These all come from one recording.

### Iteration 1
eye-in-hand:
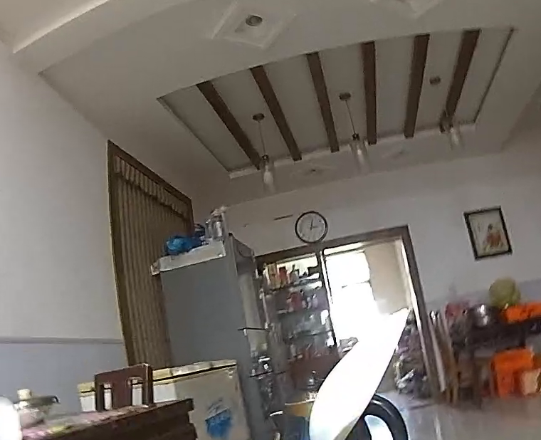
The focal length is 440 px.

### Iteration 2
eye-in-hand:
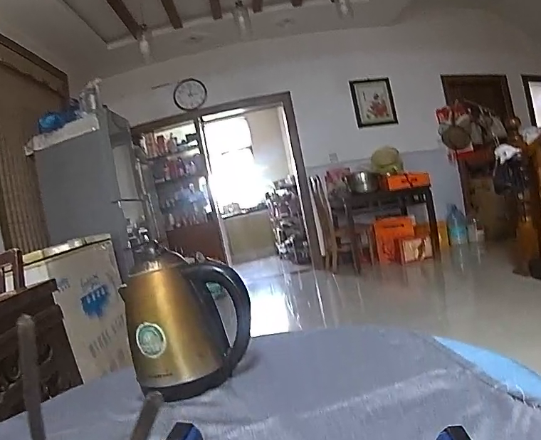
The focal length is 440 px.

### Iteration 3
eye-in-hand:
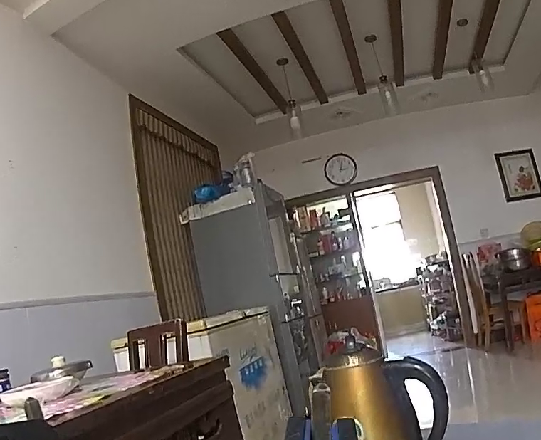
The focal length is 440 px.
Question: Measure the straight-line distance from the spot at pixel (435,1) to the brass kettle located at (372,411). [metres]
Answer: Going straight from the spot at pixel (435,1) to the brass kettle located at (372,411) covers 3.20 meters.

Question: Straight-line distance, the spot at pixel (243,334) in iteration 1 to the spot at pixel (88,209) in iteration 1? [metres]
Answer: A string stretched from the spot at pixel (243,334) in iteration 1 to the spot at pixel (88,209) in iteration 1 would measure 1.40 meters.

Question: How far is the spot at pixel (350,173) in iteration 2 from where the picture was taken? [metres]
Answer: The spot at pixel (350,173) in iteration 2 appears at a camera distance of 4.32 meters.

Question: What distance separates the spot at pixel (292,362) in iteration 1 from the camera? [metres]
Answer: The spot at pixel (292,362) in iteration 1 appears at a camera distance of 4.59 meters.

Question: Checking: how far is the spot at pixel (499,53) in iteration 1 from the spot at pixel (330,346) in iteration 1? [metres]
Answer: The estimated distance from the spot at pixel (330,346) in iteration 1 to the spot at pixel (499,53) in iteration 1 is 3.48 meters.

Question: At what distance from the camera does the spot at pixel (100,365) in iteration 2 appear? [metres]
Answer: The camera sees the spot at pixel (100,365) in iteration 2 at a depth of 2.07 meters.

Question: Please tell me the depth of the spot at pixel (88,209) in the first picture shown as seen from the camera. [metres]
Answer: The spot at pixel (88,209) in the first picture shown lies at roughly 2.67 meters from the camera.

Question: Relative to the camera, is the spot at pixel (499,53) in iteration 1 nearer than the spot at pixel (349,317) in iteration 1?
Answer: Yes

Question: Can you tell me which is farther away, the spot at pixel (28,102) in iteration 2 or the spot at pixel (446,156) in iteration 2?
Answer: Given the spot at pixel (28,102) in iteration 2 and the spot at pixel (446,156) in iteration 2, the farther one from the lens is the spot at pixel (446,156) in iteration 2.

